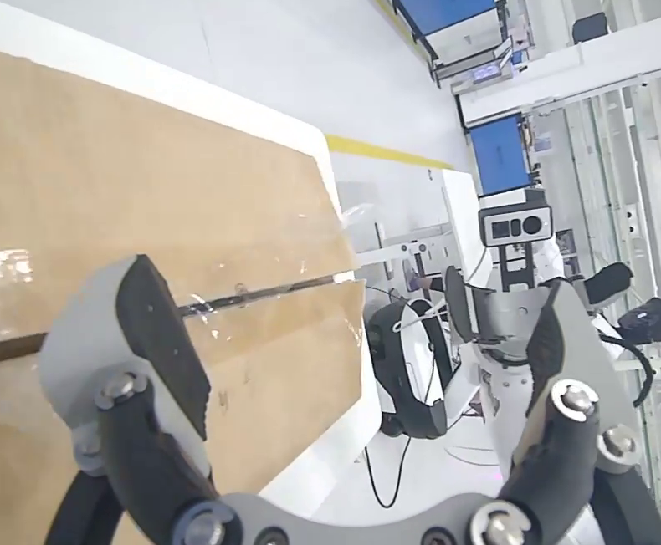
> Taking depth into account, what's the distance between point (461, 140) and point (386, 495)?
~5.68 meters
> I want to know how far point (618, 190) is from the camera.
~7.35 meters
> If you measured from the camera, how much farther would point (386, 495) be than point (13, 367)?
~2.01 meters
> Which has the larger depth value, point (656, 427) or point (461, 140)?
point (656, 427)
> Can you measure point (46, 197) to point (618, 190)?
~9.36 meters
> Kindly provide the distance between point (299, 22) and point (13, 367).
~2.38 meters
